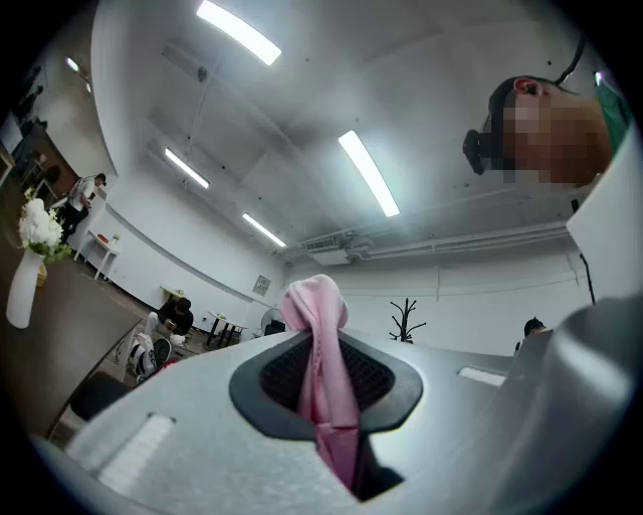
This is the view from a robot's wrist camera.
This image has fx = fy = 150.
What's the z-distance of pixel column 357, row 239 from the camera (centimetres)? 332.8 centimetres.
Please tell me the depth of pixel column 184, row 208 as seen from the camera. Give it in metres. Around 3.232 metres.
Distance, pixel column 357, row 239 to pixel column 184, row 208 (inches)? Somewhere around 184.1 inches.
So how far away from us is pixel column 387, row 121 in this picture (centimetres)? It's roughly 165.5 centimetres from the lens.
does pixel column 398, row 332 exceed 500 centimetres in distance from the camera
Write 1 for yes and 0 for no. 0
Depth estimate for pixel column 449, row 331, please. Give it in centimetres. I'd say 174.9 centimetres.
